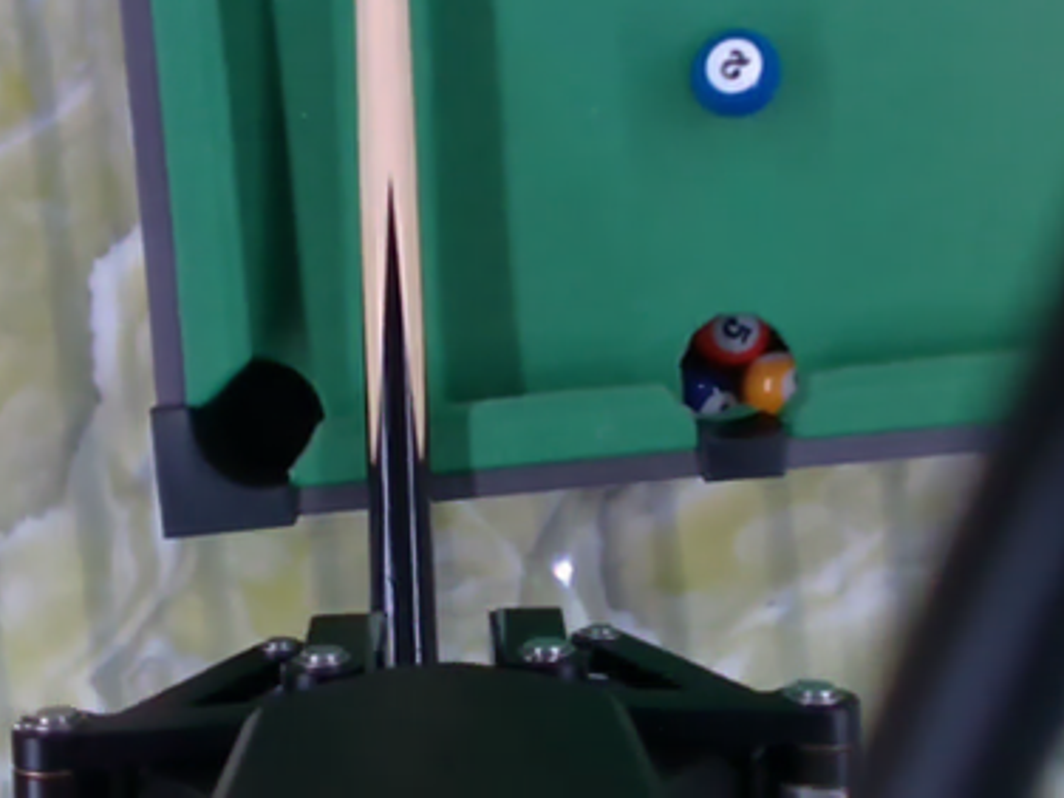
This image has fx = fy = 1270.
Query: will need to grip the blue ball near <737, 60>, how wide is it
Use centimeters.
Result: The true width of the blue ball near <737, 60> is 2.4 cm.
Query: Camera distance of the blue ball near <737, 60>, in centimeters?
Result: The range from the camera to the blue ball near <737, 60> is 35.2 cm.
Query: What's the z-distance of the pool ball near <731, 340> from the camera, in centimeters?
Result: Measured from the camera, the pool ball near <731, 340> is 40.2 cm away.
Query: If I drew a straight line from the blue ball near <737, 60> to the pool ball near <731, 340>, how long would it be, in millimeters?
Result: The real-world distance between the blue ball near <737, 60> and the pool ball near <731, 340> is approximately 93 mm.
